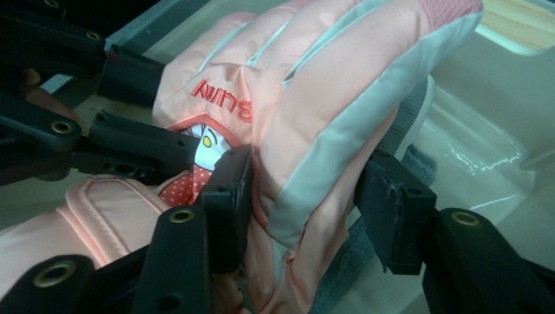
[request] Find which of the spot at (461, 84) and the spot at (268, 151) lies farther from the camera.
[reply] the spot at (461, 84)
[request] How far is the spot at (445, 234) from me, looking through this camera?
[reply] around 63mm
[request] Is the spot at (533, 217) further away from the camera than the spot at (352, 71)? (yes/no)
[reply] yes
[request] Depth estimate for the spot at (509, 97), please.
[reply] around 149mm
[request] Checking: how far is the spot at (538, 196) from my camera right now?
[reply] around 155mm
